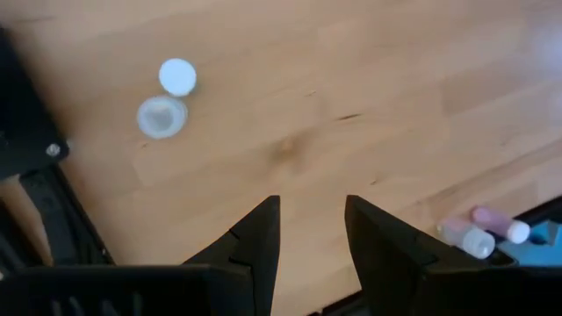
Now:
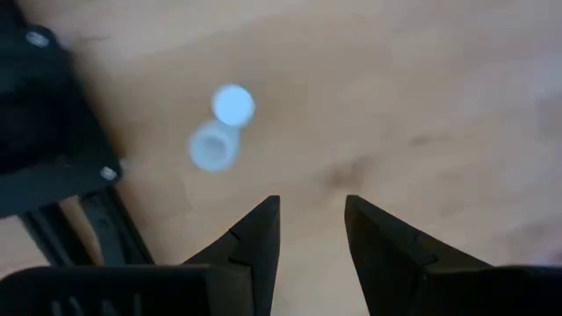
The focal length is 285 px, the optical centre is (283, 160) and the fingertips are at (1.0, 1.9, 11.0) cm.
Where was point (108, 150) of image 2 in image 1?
[53, 129]
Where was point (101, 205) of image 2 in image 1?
[46, 183]
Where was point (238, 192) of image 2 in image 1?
[188, 168]
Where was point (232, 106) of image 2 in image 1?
[177, 77]
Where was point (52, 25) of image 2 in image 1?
out of view
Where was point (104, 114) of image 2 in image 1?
[47, 94]
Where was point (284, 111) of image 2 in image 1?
[227, 90]
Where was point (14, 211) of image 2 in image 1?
out of view
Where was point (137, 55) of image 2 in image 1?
[81, 37]
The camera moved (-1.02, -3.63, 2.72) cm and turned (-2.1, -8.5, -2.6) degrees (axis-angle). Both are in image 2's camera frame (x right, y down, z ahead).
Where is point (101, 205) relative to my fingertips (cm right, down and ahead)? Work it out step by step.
In image 1: (46, 183)
Lens distortion: small
Without the rotation = (46, 183) rotated by (2.1, 8.5, 2.6) degrees = (110, 162)
Disparity in y = 162 - 205 = -43 px
Pixels from centre = 162 - 160 = 2 px
Depth = (focal length · move down - pixels from centre · move ahead) / disparity = (285 · (-3.63) - 2 · 2.72) / (-43) = (-1034.55 - 5.44) / (-43) = -1039.99 / (-43) = 24.2 cm
Right of the camera ≈ -15.7 cm
Down from the camera ≈ 3.9 cm
Offset = (right, down, depth) - fingertips = (-15.7, 3.9, 24.2) - (1.0, 1.9, 11.0) = (-16.7, 2.0, 13.2) cm
Between the fingers? no
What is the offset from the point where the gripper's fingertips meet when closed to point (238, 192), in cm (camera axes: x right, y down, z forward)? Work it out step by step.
In image 1: (188, 168)
Lens distortion: small
Without the rotation = (188, 168) rotated by (2.1, 8.5, 2.6) degrees = (233, 154)
Disparity in y = 154 - 192 = -38 px
Pixels from centre = 154 - 160 = -6 px
Depth = (focal length · move down - pixels from centre · move ahead) / disparity = (285 · (-3.63) - (-6) · 2.72) / (-38) = (-1034.55 - (-16.32)) / (-38) = -1018.23 / (-38) = 26.8 cm
Right of the camera = (x - centre x) · depth / focal length = (238 - 283) · 26.8 / 285 = -4.2 cm
Down from the camera = (y - centre y) · depth / focal length = (192 - 160) · 26.8 / 285 = 3.0 cm
Offset = (right, down, depth) - fingertips = (-4.2, 3.0, 26.8) - (1.0, 1.9, 11.0) = (-5.2, 1.1, 15.8) cm
Between the fingers? no
